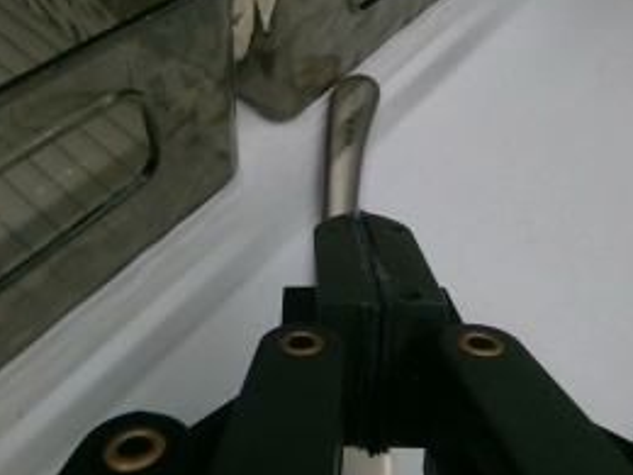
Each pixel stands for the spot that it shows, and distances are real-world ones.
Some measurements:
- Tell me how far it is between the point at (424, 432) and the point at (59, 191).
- 14.8 cm
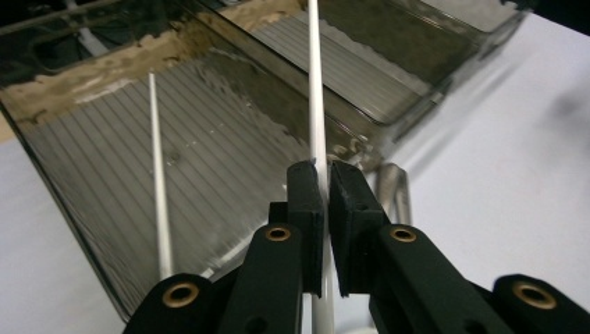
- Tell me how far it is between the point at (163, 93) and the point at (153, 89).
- 1.1 cm
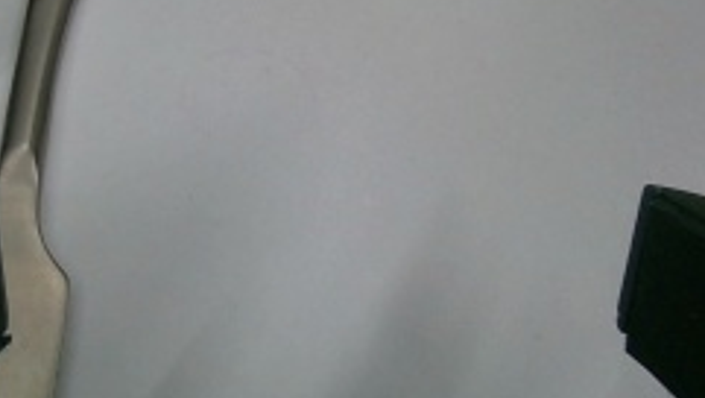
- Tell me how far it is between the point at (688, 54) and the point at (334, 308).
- 16.5 cm
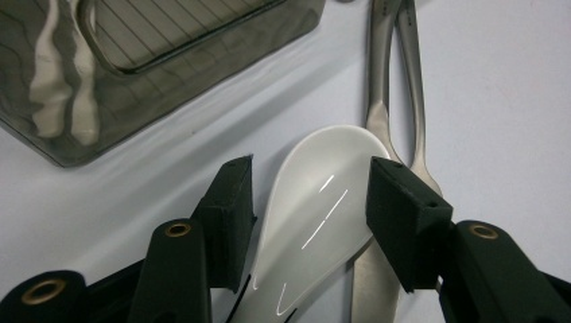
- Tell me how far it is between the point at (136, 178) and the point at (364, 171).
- 9.2 cm
